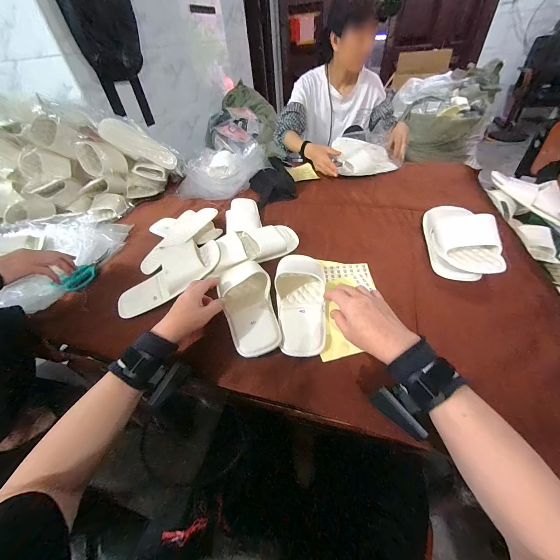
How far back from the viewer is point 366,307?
1.096 feet

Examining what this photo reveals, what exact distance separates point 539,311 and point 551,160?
1.491m

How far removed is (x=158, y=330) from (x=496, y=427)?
16.80 inches

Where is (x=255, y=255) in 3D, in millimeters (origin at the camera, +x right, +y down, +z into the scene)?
(-57, -57, 582)

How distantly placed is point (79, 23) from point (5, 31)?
40.5cm

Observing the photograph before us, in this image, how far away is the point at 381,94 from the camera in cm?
112.9

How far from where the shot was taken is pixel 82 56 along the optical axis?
1.457 metres

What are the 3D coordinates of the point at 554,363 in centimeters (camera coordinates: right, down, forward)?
(41.8, 12.7, 38.0)

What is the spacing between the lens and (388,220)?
0.688m

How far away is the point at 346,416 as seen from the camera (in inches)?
14.65

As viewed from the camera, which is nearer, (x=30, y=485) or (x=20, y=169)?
(x=30, y=485)

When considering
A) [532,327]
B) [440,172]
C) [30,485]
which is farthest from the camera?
[440,172]

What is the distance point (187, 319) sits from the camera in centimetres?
39.2

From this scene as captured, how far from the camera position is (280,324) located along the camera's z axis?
1.488 ft

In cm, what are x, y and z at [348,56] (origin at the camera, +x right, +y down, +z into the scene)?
(27.7, -91.1, 101.4)

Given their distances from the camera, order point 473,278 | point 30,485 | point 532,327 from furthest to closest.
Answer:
point 473,278, point 532,327, point 30,485

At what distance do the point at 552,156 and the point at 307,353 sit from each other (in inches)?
71.80

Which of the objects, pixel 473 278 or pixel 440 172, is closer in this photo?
pixel 473 278

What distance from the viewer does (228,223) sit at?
0.662 meters

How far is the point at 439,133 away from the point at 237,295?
103.49 inches

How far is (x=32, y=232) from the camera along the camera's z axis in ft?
2.512

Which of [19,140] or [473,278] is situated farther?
[19,140]

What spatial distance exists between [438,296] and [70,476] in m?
0.628
